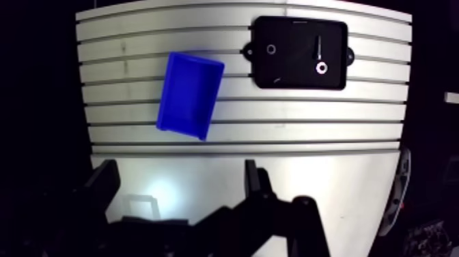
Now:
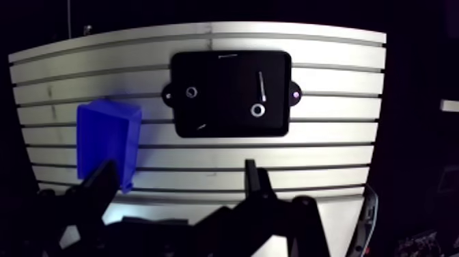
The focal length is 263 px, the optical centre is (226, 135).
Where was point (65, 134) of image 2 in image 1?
[135, 89]
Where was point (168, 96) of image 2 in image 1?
[249, 52]
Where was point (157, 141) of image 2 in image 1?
[234, 93]
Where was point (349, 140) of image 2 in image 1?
[388, 98]
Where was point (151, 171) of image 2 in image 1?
[224, 123]
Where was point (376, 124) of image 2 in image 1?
[407, 87]
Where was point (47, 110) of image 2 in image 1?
[119, 65]
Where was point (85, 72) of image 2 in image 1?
[167, 28]
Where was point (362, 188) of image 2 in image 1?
[398, 143]
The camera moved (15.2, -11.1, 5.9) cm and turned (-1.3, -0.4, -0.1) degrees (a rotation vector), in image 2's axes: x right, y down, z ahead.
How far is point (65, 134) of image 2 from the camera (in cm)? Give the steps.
Same point in image 1: (135, 89)
Lens distortion: too large to triangulate
Depth ~ 48.7 cm
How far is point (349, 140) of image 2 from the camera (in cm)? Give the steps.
Same point in image 1: (388, 98)
Lens distortion: too large to triangulate
Depth ~ 47.8 cm
